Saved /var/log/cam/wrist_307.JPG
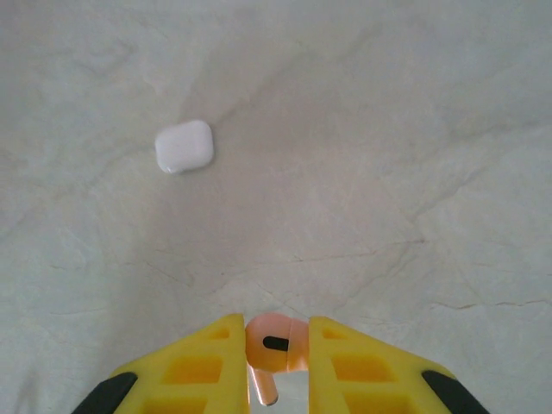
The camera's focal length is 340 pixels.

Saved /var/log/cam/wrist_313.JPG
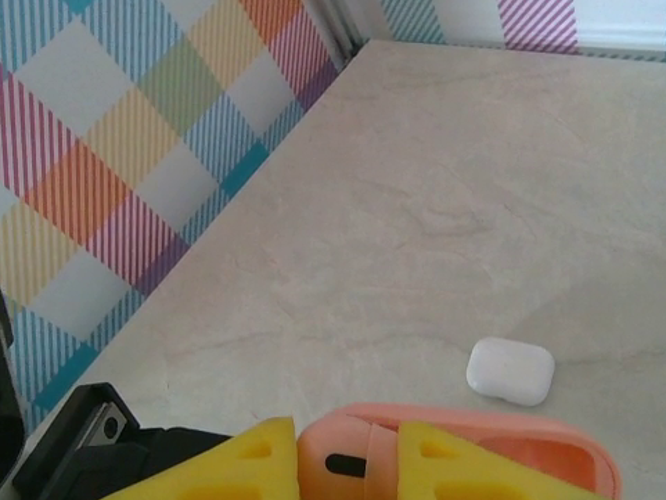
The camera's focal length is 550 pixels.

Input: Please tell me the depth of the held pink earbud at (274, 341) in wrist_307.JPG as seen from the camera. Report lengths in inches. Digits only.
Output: 3.4
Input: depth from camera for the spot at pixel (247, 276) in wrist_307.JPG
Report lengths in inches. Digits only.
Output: 11.9
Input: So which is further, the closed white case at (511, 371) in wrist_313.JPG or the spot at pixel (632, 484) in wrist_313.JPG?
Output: closed white case at (511, 371) in wrist_313.JPG
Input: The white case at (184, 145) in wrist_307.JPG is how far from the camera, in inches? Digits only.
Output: 12.4
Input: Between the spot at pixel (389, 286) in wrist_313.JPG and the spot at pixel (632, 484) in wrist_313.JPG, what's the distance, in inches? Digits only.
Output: 9.5
